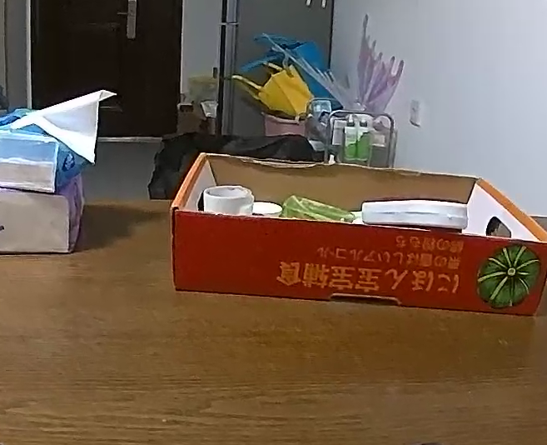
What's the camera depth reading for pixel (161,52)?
About 4.72 metres.
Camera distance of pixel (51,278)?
It's about 0.52 metres away.
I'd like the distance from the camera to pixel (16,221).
About 0.56 metres from the camera.
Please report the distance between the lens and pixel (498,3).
Somewhere near 1.50 metres.
